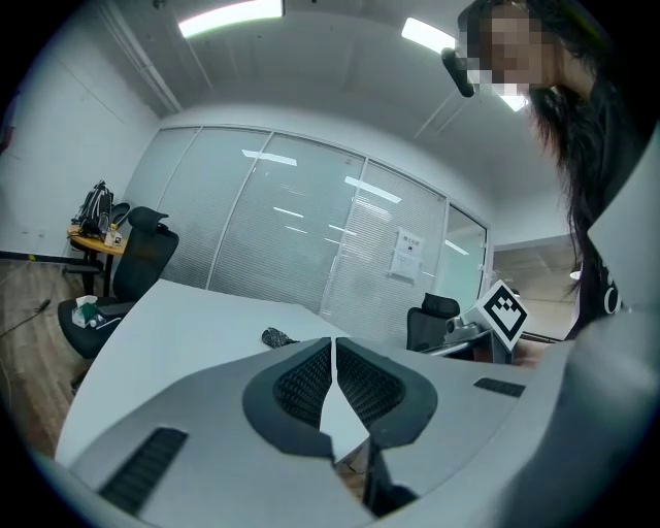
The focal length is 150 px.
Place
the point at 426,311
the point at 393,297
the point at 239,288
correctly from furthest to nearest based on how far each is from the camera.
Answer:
the point at 393,297
the point at 239,288
the point at 426,311

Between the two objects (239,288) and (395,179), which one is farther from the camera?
(395,179)

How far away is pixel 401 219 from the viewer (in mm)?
1479

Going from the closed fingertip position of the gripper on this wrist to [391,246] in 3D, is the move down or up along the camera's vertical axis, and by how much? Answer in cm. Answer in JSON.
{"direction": "up", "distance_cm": 21.4}

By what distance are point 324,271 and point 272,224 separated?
0.630 meters

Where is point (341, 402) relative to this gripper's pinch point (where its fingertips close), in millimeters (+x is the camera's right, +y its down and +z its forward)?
(22, 325, 229)

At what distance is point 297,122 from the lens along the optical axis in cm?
139.4

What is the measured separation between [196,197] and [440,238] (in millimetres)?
2665

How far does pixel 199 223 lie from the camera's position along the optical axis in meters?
1.238

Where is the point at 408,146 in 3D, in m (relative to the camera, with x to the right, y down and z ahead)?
(0.973, -1.454, 1.553)

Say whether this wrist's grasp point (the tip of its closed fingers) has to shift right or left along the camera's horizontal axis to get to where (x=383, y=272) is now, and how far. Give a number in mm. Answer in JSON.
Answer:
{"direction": "right", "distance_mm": 487}

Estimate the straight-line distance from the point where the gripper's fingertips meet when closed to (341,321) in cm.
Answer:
133.7

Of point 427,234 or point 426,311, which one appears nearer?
point 426,311

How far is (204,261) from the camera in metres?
1.230

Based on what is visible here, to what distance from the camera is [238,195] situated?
4.239 ft

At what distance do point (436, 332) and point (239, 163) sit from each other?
95.44 inches

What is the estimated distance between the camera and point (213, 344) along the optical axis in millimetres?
380

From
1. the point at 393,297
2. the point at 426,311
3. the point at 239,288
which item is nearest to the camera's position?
the point at 426,311

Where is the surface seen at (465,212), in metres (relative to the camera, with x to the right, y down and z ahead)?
(1.746, -0.656, 1.595)

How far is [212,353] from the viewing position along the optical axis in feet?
1.127

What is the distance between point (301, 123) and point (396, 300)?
7.166 feet

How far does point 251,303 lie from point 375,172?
1650 mm

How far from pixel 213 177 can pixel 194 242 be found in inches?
27.50

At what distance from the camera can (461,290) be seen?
5.116 feet

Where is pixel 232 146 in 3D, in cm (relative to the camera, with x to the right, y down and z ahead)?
(-107.7, -128.3, 130.6)

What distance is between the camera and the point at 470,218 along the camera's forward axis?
1.629 metres

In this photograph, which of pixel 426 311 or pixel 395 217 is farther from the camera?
pixel 395 217
